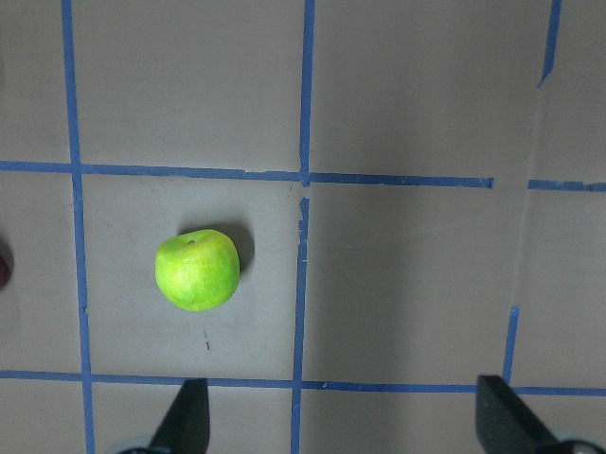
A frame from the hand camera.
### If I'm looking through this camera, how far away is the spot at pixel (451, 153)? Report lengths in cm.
45.7 cm

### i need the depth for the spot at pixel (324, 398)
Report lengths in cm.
50.9 cm

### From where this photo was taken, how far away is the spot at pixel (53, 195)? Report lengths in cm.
46.3 cm

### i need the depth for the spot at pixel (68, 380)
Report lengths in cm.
50.3 cm

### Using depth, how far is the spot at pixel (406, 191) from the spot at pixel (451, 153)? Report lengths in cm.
6.0 cm

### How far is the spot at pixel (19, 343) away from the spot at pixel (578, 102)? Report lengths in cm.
65.7 cm

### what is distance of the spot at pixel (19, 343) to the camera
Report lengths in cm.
49.4 cm

